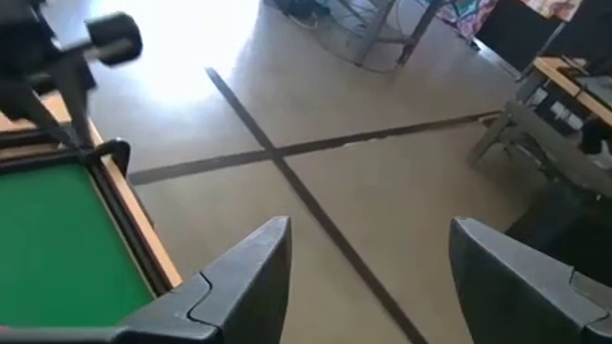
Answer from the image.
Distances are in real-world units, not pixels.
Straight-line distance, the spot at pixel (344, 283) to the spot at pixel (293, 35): 7ft.
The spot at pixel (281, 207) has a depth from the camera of 7ft.
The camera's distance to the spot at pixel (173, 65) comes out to 8ft.
